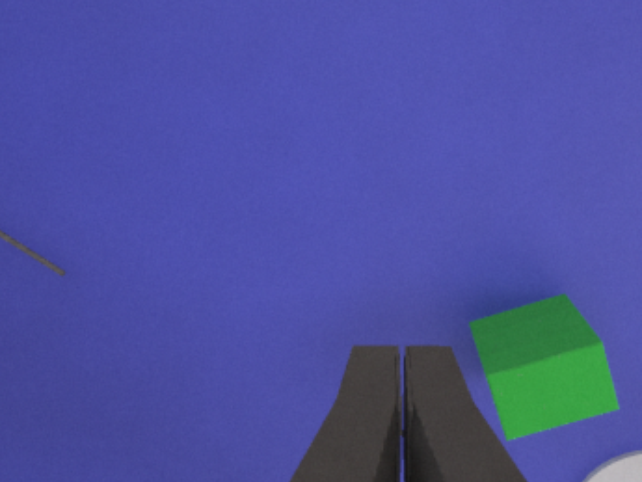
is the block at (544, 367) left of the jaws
Nope.
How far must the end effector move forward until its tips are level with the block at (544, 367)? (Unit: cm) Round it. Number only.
15
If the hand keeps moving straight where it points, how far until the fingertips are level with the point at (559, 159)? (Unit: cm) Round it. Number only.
21
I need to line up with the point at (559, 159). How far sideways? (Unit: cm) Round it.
9 to the right
